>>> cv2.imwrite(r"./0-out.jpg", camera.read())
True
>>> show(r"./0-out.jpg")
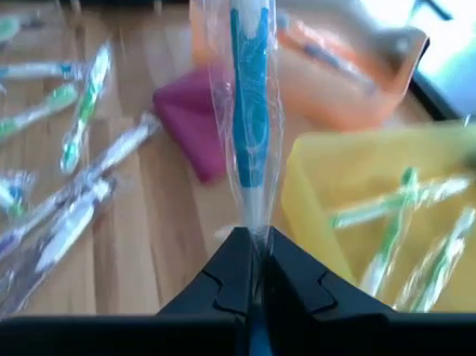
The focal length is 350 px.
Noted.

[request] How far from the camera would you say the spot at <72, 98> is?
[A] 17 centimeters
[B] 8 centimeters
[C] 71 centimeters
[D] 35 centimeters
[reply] [D]
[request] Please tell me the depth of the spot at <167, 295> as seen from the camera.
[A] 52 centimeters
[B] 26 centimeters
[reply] [B]
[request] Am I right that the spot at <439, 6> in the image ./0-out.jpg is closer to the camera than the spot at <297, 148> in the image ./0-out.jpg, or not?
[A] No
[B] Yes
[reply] [A]
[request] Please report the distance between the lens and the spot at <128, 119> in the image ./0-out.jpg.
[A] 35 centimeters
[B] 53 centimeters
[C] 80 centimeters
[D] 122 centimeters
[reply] [A]
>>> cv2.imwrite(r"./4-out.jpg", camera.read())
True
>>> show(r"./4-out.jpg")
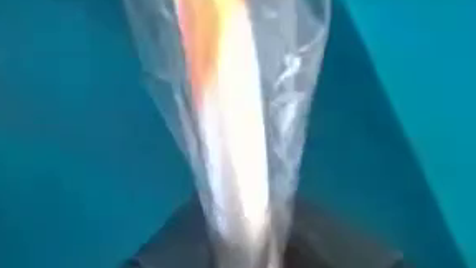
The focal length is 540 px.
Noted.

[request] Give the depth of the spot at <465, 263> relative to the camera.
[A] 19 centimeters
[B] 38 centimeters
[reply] [A]
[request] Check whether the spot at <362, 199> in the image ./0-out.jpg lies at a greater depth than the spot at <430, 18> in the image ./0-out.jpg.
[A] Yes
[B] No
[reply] [B]
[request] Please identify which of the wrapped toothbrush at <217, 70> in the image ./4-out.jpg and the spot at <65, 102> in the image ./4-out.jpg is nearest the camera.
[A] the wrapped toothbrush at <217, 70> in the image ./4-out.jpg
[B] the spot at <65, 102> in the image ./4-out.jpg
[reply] [A]
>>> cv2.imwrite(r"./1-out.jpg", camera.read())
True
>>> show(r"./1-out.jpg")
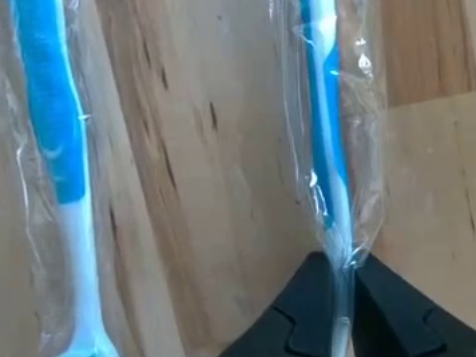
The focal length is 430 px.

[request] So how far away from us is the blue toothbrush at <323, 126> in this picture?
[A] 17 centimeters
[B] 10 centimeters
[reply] [B]
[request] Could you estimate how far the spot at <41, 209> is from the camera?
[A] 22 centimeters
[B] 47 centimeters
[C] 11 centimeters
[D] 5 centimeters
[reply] [C]
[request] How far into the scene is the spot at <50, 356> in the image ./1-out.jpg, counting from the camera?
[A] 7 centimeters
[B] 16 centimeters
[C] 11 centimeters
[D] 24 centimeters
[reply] [C]
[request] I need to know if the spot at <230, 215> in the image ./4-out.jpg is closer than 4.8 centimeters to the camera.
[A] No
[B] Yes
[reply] [A]
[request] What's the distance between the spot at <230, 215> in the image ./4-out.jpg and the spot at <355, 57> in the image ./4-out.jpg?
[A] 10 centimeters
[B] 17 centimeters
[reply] [A]
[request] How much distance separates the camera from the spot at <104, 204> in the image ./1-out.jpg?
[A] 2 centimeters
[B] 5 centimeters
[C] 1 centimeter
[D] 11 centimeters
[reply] [D]
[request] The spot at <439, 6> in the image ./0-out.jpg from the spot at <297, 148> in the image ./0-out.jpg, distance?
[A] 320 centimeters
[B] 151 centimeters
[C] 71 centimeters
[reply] [A]
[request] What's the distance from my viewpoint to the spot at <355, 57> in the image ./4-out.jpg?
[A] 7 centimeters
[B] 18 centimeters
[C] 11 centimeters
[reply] [B]
